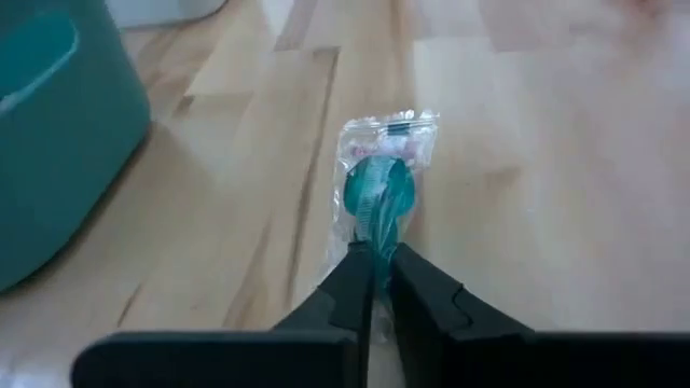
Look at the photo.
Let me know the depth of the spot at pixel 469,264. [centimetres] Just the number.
11.1
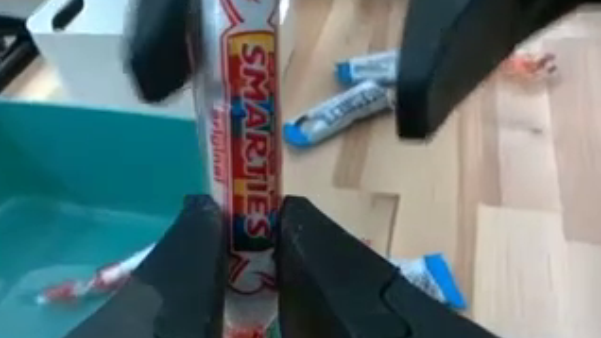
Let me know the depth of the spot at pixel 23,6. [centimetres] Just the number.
259.3
